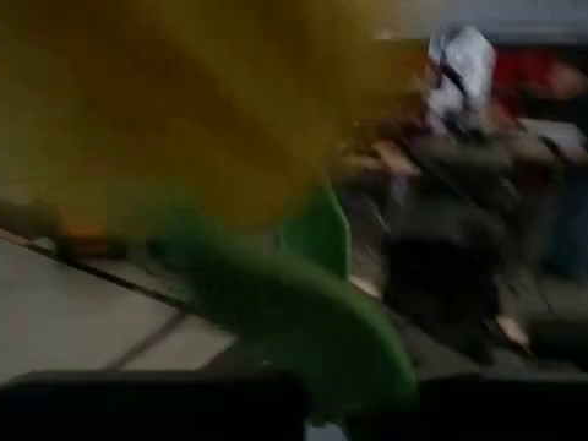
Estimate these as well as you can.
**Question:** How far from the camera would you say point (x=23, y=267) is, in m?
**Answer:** 2.72m

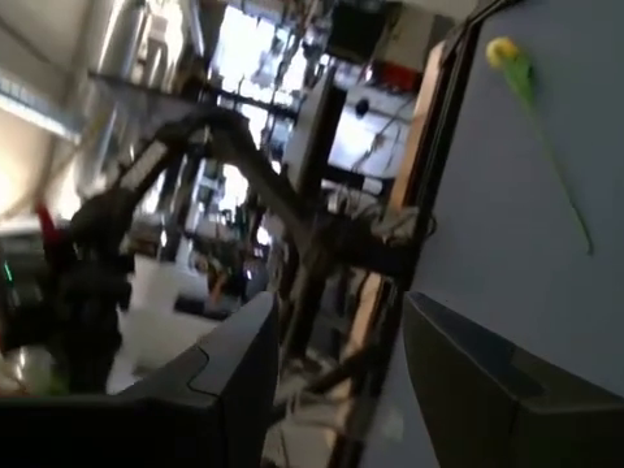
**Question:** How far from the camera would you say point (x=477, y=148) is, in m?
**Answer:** 0.54m

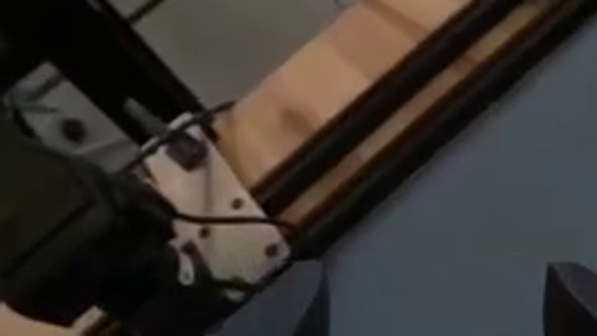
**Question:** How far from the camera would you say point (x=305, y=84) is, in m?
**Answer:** 0.57m

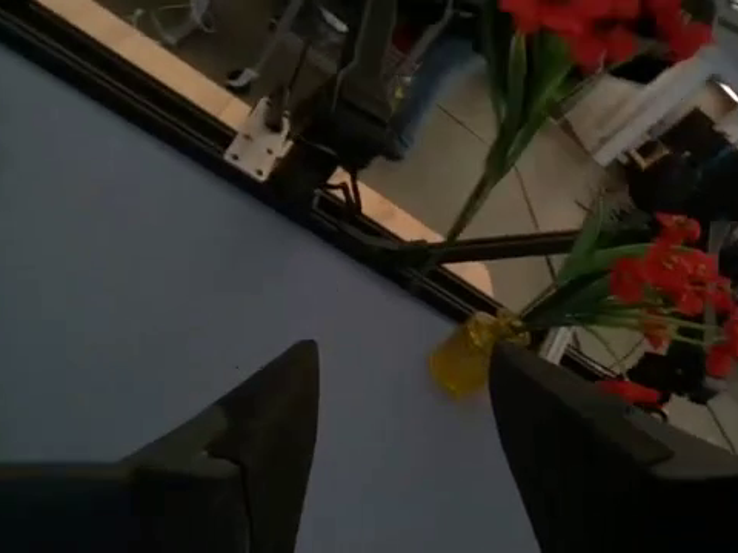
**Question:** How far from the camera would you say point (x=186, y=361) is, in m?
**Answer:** 0.37m

